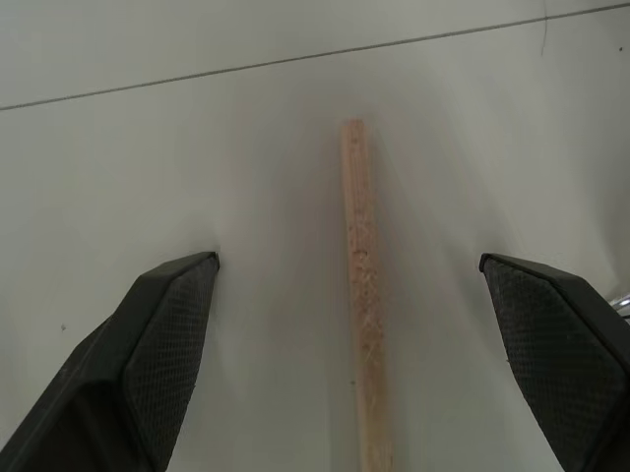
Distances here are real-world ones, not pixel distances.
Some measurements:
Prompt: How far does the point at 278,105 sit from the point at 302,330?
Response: 68 mm.

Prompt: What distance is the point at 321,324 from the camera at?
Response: 99 mm.

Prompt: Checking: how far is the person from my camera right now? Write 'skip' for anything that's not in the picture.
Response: skip

